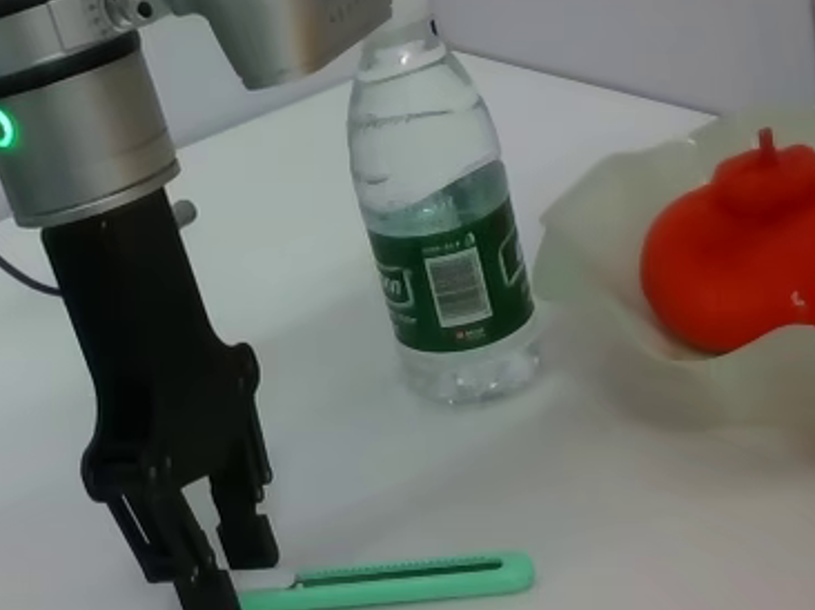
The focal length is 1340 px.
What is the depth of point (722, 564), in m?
0.434
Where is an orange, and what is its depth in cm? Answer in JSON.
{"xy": [747, 248], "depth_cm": 52.3}
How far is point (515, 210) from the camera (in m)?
0.730
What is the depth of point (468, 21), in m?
0.994
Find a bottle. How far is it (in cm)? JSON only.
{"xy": [442, 232], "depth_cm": 52.6}
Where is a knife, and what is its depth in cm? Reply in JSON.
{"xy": [386, 584], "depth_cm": 46.0}
